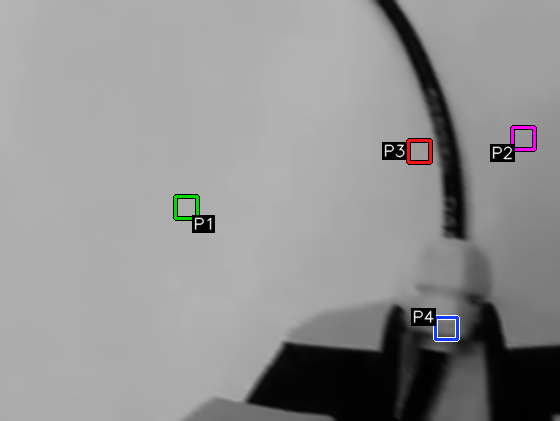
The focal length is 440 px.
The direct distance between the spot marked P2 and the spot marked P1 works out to 11.6 centimetres.
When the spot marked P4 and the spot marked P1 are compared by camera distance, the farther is the spot marked P1.
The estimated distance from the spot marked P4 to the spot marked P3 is 5.8 centimetres.
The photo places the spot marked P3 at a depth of 13.6 centimetres.
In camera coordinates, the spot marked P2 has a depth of 12.7 centimetres.
